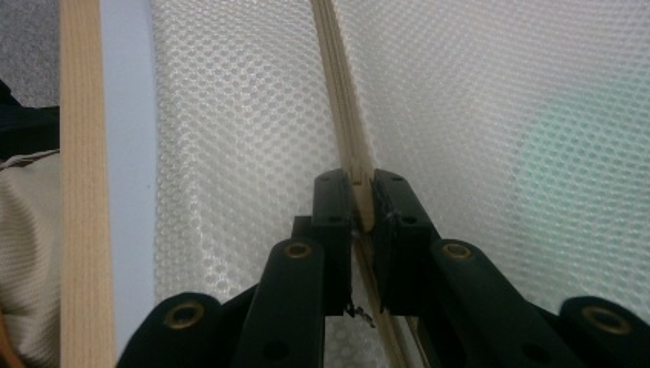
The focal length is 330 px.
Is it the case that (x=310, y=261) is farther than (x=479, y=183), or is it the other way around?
(x=479, y=183)

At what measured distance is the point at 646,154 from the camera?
130 millimetres

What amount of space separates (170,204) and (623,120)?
0.603ft

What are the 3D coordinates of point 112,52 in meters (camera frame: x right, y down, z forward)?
(-0.092, -0.057, 0.143)

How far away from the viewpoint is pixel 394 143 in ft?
0.439

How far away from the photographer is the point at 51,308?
15.7 centimetres

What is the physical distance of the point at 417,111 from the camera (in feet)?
0.460

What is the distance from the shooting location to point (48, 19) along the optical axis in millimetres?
886

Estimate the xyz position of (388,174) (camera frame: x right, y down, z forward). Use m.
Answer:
(0.019, -0.003, 0.099)

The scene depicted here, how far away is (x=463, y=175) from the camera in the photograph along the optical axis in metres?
0.132

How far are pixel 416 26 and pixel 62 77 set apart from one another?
0.170 metres

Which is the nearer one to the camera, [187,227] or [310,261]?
[310,261]

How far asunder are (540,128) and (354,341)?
119 millimetres

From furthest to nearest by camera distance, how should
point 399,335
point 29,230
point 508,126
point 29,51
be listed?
1. point 29,51
2. point 29,230
3. point 508,126
4. point 399,335

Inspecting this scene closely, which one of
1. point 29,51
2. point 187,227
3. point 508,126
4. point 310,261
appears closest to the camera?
point 310,261

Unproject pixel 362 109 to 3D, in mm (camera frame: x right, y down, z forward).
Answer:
(15, -29, 131)

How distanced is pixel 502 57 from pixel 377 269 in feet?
0.414

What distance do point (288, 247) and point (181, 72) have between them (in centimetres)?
10.1

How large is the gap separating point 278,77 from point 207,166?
0.152 ft

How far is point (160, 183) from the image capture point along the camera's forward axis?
0.125 meters

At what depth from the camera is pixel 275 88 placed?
13.5 centimetres

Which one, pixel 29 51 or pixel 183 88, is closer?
pixel 183 88

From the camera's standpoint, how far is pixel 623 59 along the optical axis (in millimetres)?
148
